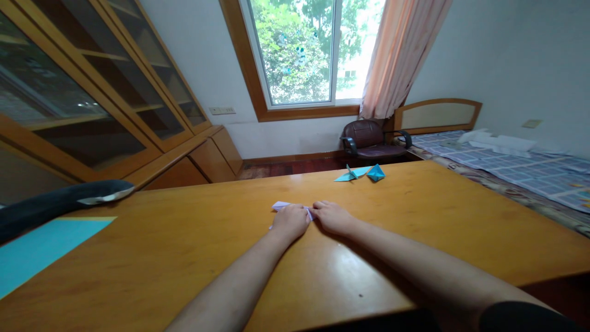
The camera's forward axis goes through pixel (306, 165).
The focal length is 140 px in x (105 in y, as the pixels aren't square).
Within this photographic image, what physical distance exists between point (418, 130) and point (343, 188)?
1959 mm

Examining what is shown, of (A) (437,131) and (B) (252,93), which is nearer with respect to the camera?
(B) (252,93)

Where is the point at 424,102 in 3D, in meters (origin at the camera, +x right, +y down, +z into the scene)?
(1.239, -0.885, 1.521)

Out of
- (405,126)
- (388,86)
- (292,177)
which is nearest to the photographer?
(292,177)

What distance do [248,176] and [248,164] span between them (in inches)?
12.67

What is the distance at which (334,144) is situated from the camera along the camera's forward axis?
77.70 inches

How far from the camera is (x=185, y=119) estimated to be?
1.178m

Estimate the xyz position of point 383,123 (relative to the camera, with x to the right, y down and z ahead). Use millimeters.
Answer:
(916, -677, 1717)

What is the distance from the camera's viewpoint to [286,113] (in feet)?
5.297

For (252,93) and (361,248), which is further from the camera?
(252,93)

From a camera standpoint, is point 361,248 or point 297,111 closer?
point 361,248

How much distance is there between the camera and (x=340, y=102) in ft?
5.180

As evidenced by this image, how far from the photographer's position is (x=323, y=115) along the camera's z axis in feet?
5.474

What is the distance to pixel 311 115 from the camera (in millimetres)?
1644

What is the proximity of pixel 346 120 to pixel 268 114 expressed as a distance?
911mm

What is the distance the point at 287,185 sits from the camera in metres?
0.582

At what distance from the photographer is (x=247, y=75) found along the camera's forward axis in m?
1.311

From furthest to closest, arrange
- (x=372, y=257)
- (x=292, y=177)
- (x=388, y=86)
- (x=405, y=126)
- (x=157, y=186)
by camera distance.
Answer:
1. (x=405, y=126)
2. (x=388, y=86)
3. (x=157, y=186)
4. (x=292, y=177)
5. (x=372, y=257)

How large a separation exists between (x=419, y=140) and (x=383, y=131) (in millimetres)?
404

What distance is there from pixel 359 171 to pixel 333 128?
1.378 metres

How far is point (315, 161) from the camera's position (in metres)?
1.971

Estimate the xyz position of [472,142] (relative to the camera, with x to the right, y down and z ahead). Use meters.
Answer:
(1.638, -0.306, 1.418)

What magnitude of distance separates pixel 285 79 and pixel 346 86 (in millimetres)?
5000
